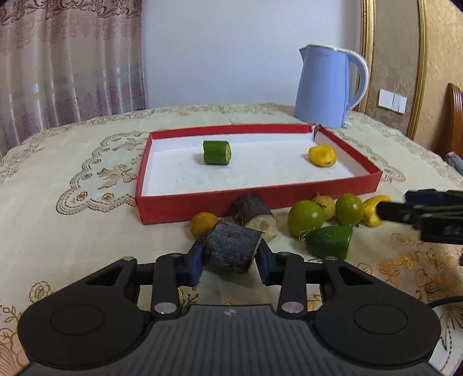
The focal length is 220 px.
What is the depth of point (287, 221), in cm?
19.6
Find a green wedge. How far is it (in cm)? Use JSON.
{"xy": [330, 241], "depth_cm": 15.9}
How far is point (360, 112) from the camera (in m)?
0.876
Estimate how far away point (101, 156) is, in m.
0.337
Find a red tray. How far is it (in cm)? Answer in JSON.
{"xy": [202, 202], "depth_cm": 19.8}
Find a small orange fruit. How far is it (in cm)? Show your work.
Position in the image: (202, 224)
Endpoints: (193, 236), (210, 212)
Apparent size = √((210 − 193)² + (236 − 212)²) = 29 px
Physical size ≈ 2.5 cm
Depth = focal length × physical size ÷ apparent size = 220 × 2.5 ÷ 29 = 19.0 cm
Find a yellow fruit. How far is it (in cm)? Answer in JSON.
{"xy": [321, 155], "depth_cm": 31.2}
